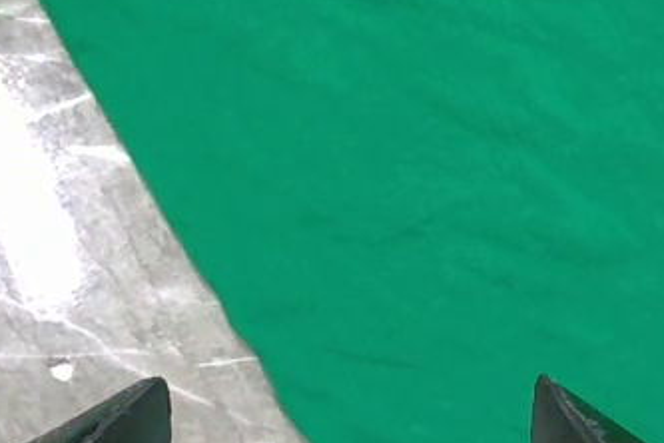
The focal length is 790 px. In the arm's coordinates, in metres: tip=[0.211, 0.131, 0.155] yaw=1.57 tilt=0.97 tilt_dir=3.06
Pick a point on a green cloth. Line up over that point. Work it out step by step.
Green cloth: at (619, 112)
Spot straight below the gripper: (322, 387)
Error right in the picture ≈ 0.119 m
Error up in the picture ≈ 0.109 m
Picture right, in the arm's axes = (cos(yaw), sin(yaw)) = (cos(1.57), sin(1.57)) = (0.001, 1.000)
Picture up, in the arm's axes = (-sin(yaw), cos(yaw)) = (-1.000, 0.001)
Move = error right × picture right + error up × picture up = 0.119 × (0.001, 1.000) + 0.109 × (-1.000, 0.001) = (-0.109, 0.119) m
Goal = tip + move = (0.211, 0.131) + (-0.109, 0.119) = (0.102, 0.250) m
Length of the move = √((-0.109)² + 0.119²) = 0.161 m
Lined up before moving (within 0.02 m)? 0.161 ≥ 0.02, so no
